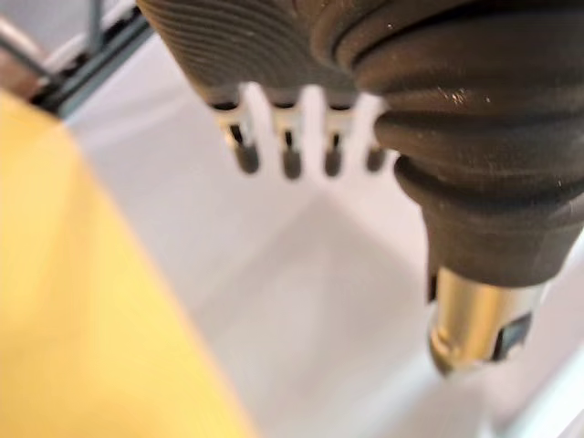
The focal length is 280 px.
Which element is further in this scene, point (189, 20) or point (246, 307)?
point (246, 307)

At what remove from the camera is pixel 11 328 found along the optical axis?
5.70 inches

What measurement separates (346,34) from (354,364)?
1.871 ft

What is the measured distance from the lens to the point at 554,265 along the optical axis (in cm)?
6.4

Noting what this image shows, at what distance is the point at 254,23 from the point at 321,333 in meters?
0.549

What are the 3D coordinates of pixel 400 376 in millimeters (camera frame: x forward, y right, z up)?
(521, 187, -280)

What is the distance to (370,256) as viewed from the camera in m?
0.585

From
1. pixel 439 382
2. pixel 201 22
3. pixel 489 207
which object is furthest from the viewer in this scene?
pixel 439 382

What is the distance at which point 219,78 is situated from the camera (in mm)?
116

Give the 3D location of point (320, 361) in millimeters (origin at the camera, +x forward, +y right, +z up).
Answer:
(542, 40, -263)

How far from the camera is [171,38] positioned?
0.325ft

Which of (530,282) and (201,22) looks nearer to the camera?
(530,282)

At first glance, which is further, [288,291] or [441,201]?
[288,291]

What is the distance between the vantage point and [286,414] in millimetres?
524

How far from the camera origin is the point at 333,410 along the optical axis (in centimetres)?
51.8

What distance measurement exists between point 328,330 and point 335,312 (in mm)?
38

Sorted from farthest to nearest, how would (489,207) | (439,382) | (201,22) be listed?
1. (439,382)
2. (201,22)
3. (489,207)

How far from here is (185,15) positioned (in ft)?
0.290

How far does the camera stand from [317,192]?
0.635 metres

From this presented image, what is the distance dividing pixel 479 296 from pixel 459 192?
0.033 meters

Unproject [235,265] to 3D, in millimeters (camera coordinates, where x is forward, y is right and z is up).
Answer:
(612, -143, -86)

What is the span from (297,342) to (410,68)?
0.563 meters
